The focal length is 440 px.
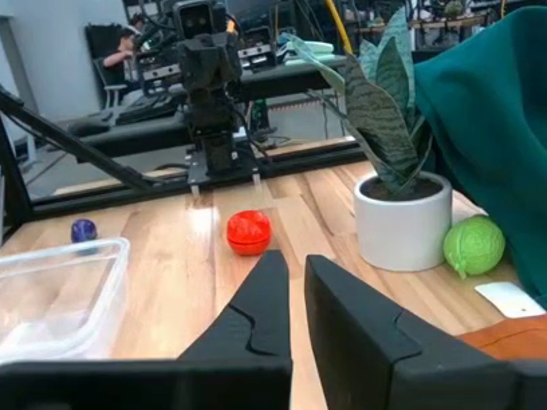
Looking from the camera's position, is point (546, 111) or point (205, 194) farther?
point (205, 194)

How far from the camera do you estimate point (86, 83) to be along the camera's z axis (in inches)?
192.80

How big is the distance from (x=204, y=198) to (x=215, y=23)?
0.922ft

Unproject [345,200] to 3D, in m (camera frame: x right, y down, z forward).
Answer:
(0.102, -0.007, 0.633)

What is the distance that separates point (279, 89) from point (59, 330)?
824 mm

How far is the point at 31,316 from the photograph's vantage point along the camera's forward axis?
0.452m

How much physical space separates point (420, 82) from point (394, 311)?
371 millimetres

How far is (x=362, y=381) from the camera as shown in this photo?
6.8cm

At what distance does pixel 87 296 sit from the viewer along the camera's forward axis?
46.2cm

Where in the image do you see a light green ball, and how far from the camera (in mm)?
[475, 247], 408 mm

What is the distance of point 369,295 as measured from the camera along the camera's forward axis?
3.27 inches

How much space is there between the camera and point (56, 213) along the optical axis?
749mm

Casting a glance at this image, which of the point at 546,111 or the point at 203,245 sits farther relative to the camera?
the point at 203,245

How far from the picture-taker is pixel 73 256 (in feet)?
1.433

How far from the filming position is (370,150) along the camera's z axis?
0.427 metres

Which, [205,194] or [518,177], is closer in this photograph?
[518,177]

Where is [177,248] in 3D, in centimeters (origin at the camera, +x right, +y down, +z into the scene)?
(-12.6, 5.7, 56.5)

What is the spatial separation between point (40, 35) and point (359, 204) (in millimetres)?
5339
